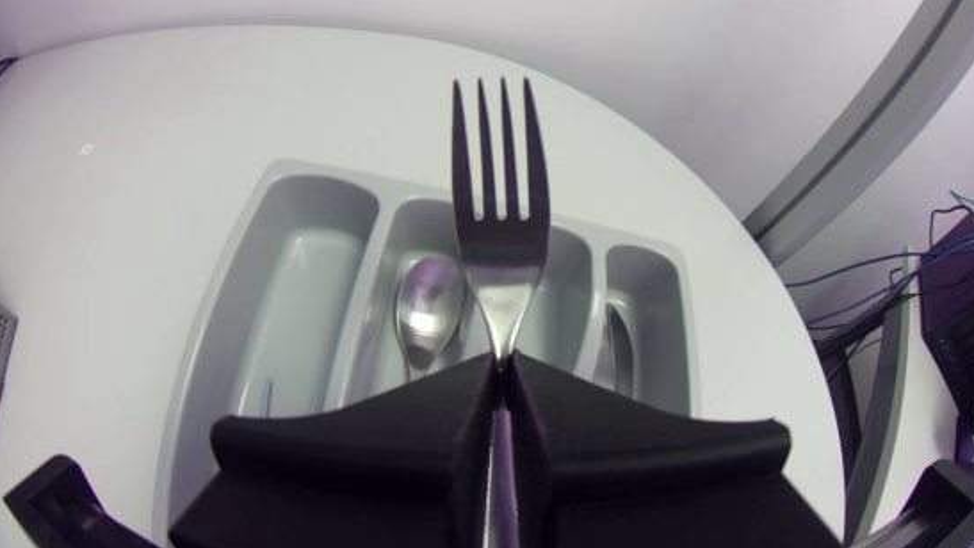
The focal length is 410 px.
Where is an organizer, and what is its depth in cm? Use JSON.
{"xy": [294, 276], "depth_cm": 24.8}
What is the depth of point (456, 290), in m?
0.251
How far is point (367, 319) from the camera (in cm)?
19.9
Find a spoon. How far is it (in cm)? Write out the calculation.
Location: (426, 303)
Edges: (395, 310), (458, 322)
Span in the image = √((458 − 395)² + (322 − 310)²) = 64 px
Real span ≈ 4.0 cm
Depth = focal length × real span ÷ span in the image = 410 × 4.0 ÷ 64 = 25.6 cm
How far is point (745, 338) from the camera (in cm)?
31.3
